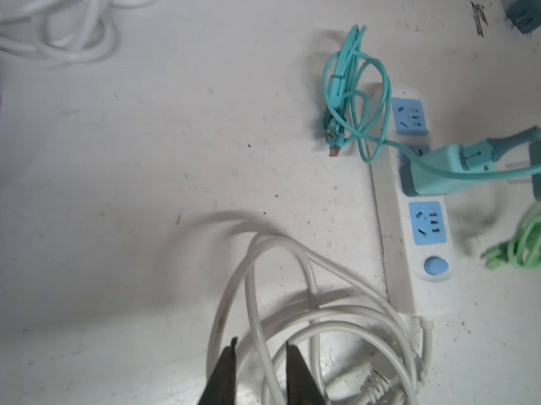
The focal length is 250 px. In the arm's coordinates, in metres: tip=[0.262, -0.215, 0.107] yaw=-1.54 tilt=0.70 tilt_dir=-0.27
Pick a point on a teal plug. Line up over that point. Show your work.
Teal plug: pixel (460, 159)
Where the gripper would land: (224, 314)
Offset right in the picture ≈ 0.148 m
Offset up in the picture ≈ 0.098 m
Picture right, in the arm's axes = (cos(yaw), sin(yaw)) = (cos(-1.54), sin(-1.54)) = (0.031, -1.000)
Picture up, in the arm's axes = (-sin(yaw), cos(yaw)) = (1.000, 0.031)
Move = offset right · picture right + offset up · picture up = 0.148 · (0.031, -1.000) + 0.098 · (1.000, 0.031) = (0.103, -0.145) m
New position = tip + move = (0.262, -0.215) + (0.103, -0.145) = (0.365, -0.360) m
Length of the move = √(0.103² + (-0.145)²) = 0.178 m
Lined up before moving (within 0.02 m)? 0.178 ≥ 0.02, so no
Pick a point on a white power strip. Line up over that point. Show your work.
White power strip: pixel (418, 249)
Where the gripper would land: (224, 314)
Offset right in the picture ≈ 0.154 m
Offset up in the picture ≈ 0.045 m
Picture right, in the arm's axes = (cos(yaw), sin(yaw)) = (cos(-1.54), sin(-1.54)) = (0.031, -1.000)
Picture up, in the arm's axes = (-sin(yaw), cos(yaw)) = (1.000, 0.031)
Move = offset right · picture right + offset up · picture up = 0.154 · (0.031, -1.000) + 0.045 · (1.000, 0.031) = (0.050, -0.153) m
New position = tip + move = (0.262, -0.215) + (0.050, -0.153) = (0.312, -0.368) m
Length of the move = √(0.050² + (-0.153)²) = 0.161 m
Lined up before moving (within 0.02 m)? 0.161 ≥ 0.02, so no
